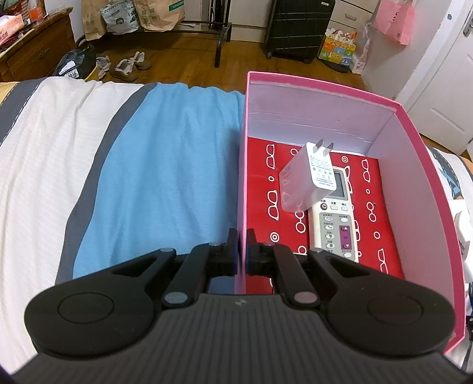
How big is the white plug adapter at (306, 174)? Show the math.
Actual size ~ 6.2 cm
Edges: (304, 145), (310, 208)
Apparent size = sqrt((310 - 304)**2 + (208 - 145)**2) = 63 px
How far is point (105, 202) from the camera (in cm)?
22.6
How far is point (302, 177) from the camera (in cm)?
19.8
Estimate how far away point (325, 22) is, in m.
0.98
